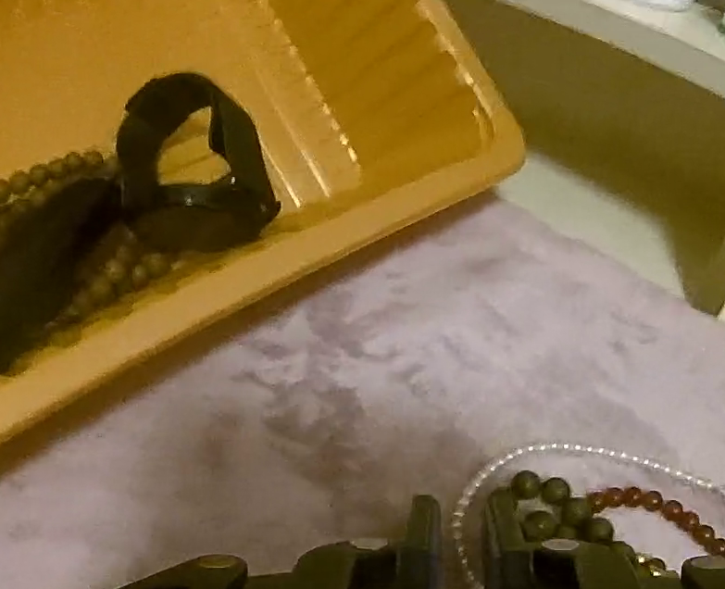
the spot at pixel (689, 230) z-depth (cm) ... 29
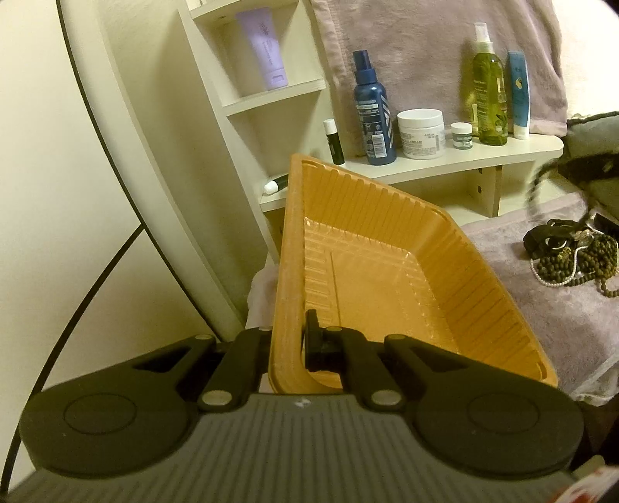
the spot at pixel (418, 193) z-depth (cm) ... 42
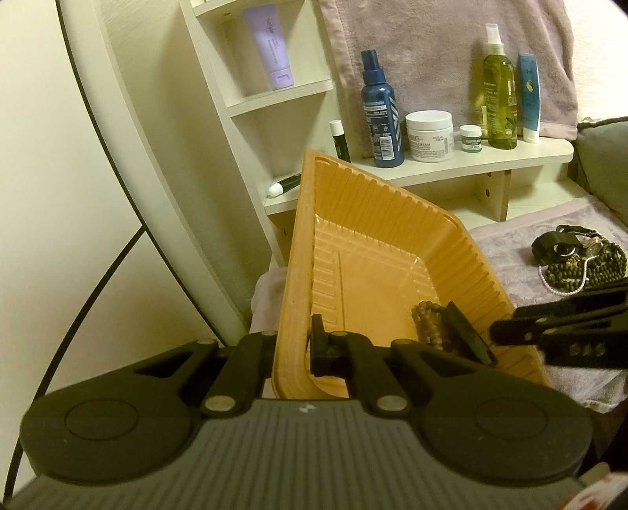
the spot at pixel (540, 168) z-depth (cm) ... 38
